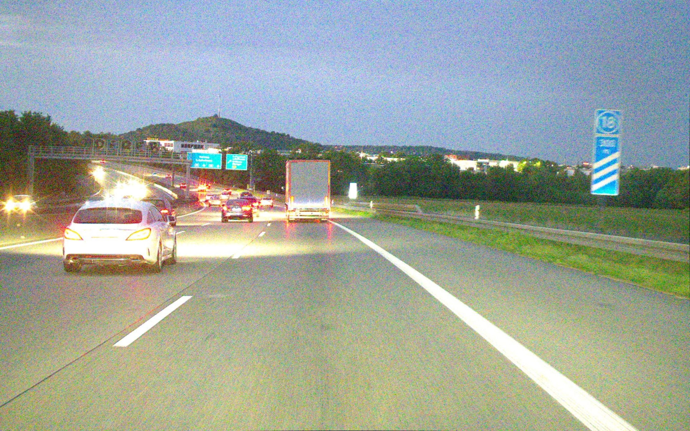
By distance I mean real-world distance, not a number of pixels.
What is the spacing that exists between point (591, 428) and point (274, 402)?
240 centimetres

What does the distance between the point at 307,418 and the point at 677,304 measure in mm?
10541

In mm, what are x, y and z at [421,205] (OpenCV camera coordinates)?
(4574, -308, 71511)

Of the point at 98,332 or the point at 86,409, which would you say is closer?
the point at 86,409

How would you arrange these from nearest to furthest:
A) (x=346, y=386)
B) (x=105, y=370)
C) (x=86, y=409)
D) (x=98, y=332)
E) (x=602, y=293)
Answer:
1. (x=86, y=409)
2. (x=346, y=386)
3. (x=105, y=370)
4. (x=98, y=332)
5. (x=602, y=293)

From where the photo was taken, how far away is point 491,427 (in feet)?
26.7

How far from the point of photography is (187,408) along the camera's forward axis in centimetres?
892

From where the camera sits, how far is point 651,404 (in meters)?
9.26

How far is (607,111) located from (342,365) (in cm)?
2180

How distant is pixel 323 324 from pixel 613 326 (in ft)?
11.4

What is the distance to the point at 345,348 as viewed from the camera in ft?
40.9

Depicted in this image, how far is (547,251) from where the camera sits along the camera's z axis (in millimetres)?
31477

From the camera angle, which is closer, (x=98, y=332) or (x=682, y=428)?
(x=682, y=428)

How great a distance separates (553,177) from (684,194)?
3.30m

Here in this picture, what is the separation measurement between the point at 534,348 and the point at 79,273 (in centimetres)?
1324

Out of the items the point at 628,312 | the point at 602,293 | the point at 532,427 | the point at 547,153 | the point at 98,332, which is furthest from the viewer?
the point at 547,153

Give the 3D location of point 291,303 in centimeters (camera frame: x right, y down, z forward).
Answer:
(-73, 132, 1767)

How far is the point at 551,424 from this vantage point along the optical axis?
8.19m

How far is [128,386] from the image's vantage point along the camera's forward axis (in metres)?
9.92

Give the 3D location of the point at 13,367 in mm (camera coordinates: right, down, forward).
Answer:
(-2915, 1372, 10901)

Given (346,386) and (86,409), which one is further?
(346,386)

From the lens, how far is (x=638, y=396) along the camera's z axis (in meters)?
9.50

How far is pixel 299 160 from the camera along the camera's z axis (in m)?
72.8
